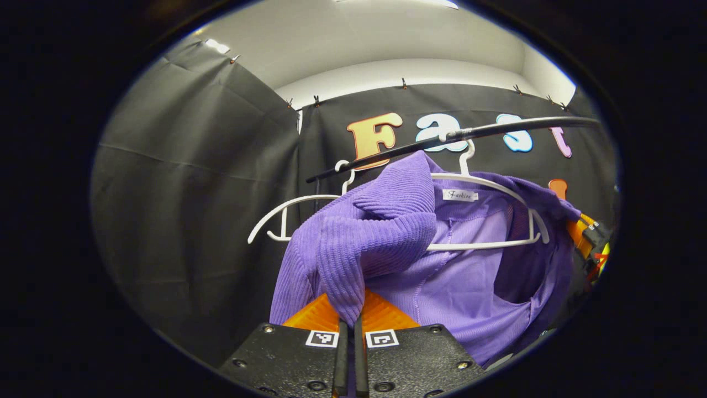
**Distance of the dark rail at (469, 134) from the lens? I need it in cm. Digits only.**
20.3

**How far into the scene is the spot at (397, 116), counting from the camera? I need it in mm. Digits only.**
757

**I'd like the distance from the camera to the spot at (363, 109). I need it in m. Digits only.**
0.845

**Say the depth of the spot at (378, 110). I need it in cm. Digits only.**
80.8

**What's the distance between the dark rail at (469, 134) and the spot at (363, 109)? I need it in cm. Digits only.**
79.6

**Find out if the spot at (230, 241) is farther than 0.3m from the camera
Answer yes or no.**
Yes

